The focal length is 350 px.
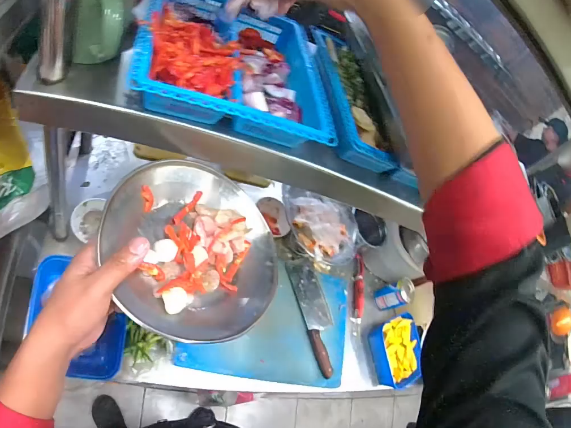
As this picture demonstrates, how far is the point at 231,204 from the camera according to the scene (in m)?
0.41

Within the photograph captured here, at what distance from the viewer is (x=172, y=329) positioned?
0.31 metres

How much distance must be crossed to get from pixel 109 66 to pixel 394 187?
42.2 cm

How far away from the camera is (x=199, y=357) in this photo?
0.67 m

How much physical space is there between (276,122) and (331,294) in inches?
26.37

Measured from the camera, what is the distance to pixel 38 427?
224mm

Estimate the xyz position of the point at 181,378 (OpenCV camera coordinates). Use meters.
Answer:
(-0.203, 0.340, 0.640)

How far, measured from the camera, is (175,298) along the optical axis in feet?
1.04

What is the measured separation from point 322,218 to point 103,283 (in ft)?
1.94

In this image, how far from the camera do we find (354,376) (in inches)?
34.53

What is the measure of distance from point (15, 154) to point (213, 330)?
17.01 inches

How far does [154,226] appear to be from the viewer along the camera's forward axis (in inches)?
13.95

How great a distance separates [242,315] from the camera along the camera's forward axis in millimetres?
360

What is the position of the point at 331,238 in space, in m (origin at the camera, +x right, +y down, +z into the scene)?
(0.109, 0.054, 0.813)

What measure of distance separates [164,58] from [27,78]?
15.1 cm

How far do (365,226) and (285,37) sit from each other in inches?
24.26

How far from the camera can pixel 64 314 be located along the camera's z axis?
0.774ft

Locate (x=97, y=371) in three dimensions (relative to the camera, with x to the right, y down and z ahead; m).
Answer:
(-0.302, 0.264, 0.476)
